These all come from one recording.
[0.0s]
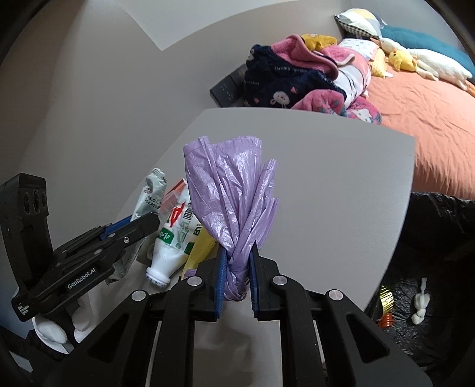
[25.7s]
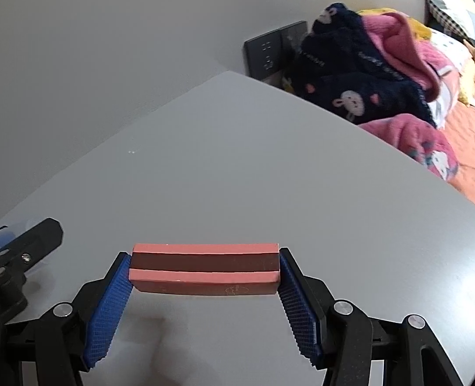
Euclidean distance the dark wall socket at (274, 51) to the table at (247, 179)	320mm
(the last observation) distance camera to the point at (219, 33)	373mm
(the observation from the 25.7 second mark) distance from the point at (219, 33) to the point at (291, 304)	407mm
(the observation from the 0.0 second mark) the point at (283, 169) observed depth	230mm
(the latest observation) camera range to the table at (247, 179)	269mm
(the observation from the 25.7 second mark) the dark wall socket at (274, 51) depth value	457mm
